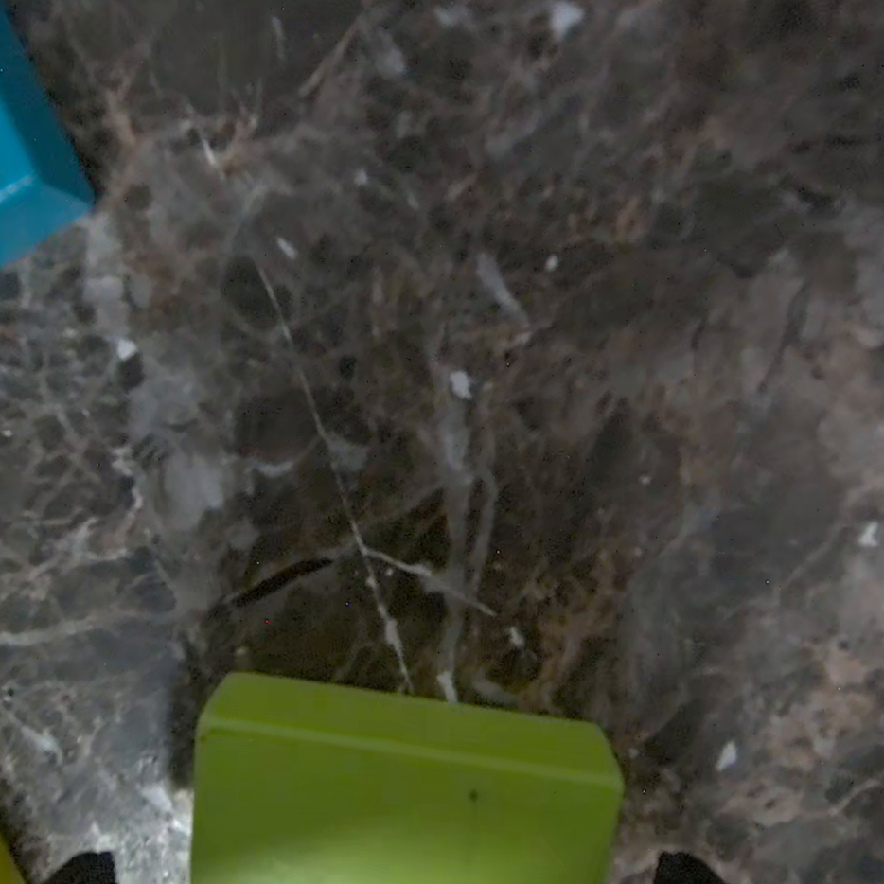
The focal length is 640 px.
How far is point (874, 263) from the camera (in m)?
0.086
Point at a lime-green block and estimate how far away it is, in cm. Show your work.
Position in the image: (404, 811)
Edges: (194, 787), (611, 849)
Size in pixels = √((611 - 194)² + (849 - 787)²) = 422 px
True size ≈ 5.9 cm
Depth = focal length · true size / size in pixels = 640 · 5.9 / 422 = 8.9 cm
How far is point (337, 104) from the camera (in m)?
0.086
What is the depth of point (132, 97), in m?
0.088
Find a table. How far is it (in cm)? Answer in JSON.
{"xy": [858, 418], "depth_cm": 9.0}
